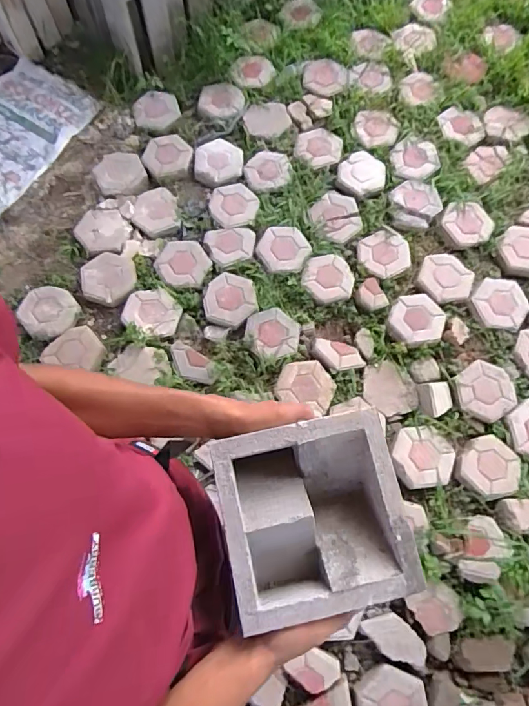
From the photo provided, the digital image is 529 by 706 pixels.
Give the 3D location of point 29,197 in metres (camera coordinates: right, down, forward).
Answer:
(-0.959, -0.633, 1.801)

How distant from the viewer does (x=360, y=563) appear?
19.04 inches

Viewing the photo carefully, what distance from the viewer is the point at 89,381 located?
0.492 m

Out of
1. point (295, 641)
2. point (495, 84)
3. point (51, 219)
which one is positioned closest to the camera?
point (295, 641)

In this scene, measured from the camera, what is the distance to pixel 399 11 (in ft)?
6.955

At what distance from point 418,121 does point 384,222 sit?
52.0 centimetres

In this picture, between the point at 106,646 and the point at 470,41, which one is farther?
the point at 470,41

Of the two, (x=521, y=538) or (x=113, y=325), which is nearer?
(x=521, y=538)

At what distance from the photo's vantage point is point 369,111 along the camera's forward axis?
75.47 inches

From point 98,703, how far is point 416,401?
57.88 inches

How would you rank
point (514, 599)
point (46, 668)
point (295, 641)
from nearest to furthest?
point (46, 668) < point (295, 641) < point (514, 599)

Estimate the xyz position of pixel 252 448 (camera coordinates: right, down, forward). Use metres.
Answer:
(-0.013, 0.108, 0.498)

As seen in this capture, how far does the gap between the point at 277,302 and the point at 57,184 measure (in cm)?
104.0

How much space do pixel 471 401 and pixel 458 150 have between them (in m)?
1.071

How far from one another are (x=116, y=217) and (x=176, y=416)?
1.434m

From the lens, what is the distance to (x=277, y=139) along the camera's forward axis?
1.861 m

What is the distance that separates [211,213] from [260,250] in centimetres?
25.6

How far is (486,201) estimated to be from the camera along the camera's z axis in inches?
70.77

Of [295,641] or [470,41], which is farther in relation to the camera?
[470,41]

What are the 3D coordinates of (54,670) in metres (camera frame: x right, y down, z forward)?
(-0.101, 0.152, 0.212)

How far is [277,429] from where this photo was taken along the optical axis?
50.5 cm

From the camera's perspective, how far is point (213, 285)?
165.2 cm

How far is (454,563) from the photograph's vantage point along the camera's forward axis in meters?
1.359
